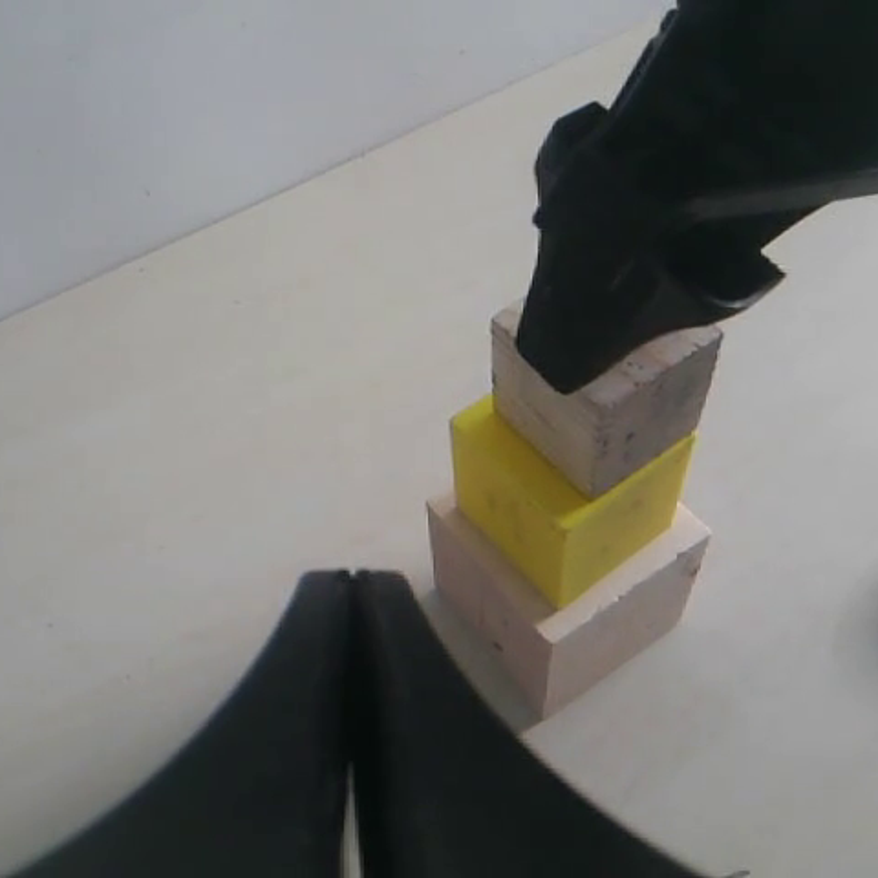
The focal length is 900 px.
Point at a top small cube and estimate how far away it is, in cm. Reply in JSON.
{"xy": [600, 430], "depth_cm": 25.8}
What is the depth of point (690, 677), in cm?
39.1
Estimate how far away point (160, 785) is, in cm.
6.9
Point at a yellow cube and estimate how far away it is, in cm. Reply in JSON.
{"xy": [564, 538], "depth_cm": 29.5}
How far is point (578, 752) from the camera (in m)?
0.377
